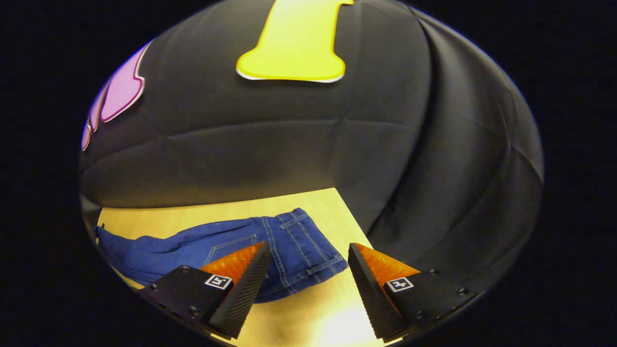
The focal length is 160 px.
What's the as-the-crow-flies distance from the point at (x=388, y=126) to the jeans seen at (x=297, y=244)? Estimated: 32.4 cm.
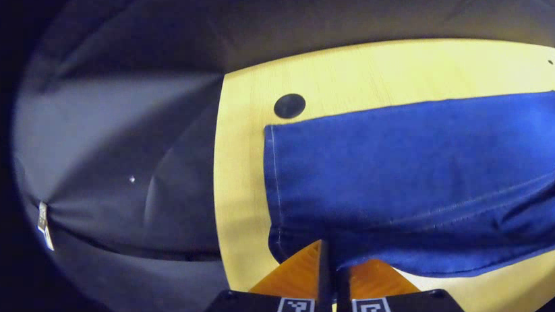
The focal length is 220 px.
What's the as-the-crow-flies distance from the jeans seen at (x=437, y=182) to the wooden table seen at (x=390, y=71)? Estimated: 27.7 cm.
